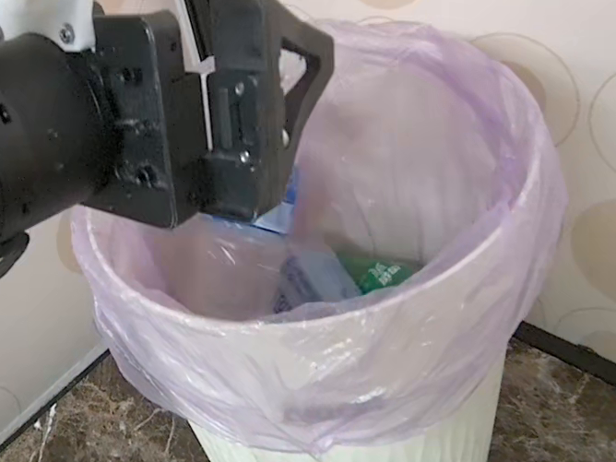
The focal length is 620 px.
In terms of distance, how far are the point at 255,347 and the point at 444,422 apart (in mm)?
135

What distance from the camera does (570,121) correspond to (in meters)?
0.529

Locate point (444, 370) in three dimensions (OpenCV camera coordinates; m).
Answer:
(0.058, 0.059, 0.305)

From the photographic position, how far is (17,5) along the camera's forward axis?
18.4 centimetres

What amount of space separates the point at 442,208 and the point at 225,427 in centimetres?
23.9

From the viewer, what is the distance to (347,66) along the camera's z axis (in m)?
0.469

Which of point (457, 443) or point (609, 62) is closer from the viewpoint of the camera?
point (457, 443)

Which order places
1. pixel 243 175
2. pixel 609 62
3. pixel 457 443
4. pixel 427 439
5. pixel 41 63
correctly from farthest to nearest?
pixel 609 62 → pixel 457 443 → pixel 427 439 → pixel 243 175 → pixel 41 63

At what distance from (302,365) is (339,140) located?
10.27 inches

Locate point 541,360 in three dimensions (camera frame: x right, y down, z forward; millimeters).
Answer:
(198, 107, 612)

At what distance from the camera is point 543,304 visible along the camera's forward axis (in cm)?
64.6

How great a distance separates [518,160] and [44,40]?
0.246 meters

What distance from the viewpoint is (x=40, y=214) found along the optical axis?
177 mm

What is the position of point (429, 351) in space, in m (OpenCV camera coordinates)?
(0.050, 0.050, 0.296)

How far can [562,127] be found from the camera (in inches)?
21.01

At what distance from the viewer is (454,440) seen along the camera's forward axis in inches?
15.29

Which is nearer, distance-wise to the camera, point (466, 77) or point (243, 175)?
point (243, 175)

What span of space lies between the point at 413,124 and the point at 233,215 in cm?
28.9

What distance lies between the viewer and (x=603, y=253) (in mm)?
579

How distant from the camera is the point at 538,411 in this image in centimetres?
57.8

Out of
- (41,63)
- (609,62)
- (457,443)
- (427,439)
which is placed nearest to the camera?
(41,63)

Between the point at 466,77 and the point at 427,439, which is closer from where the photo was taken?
the point at 427,439

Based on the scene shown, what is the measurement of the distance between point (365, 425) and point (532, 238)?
0.116m
